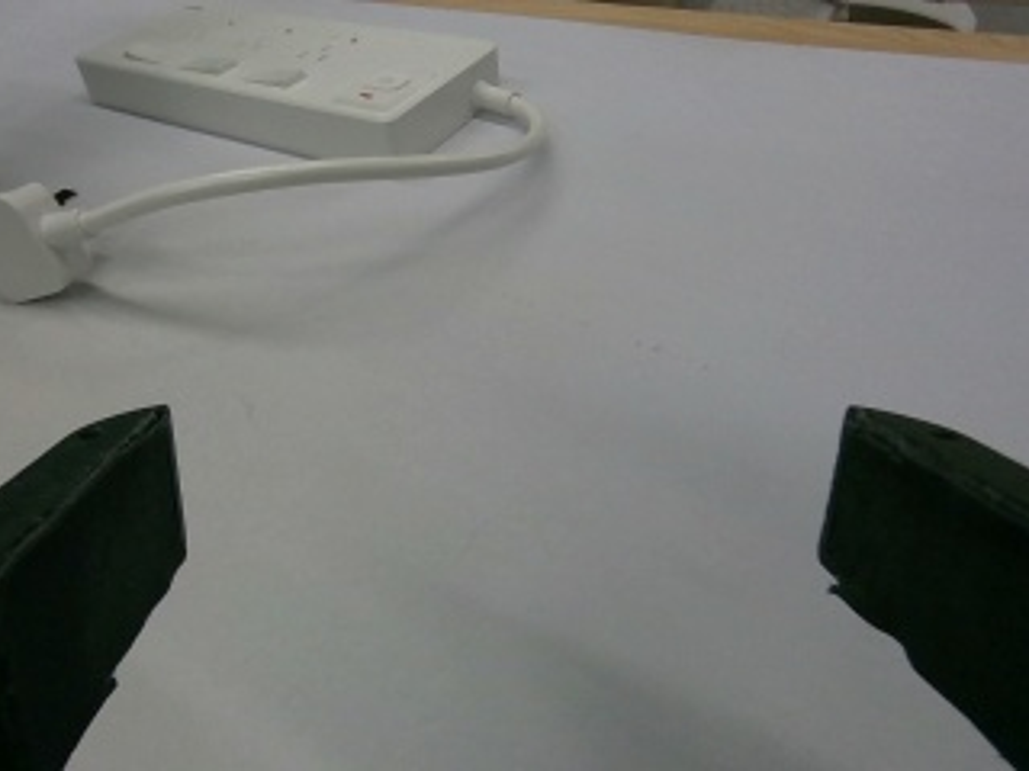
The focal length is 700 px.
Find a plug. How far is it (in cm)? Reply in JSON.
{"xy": [17, 232], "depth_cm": 23.0}
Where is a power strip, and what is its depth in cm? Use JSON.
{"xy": [307, 88], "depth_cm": 30.0}
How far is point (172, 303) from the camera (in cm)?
24.2
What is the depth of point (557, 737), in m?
0.131
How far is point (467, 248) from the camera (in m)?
0.246
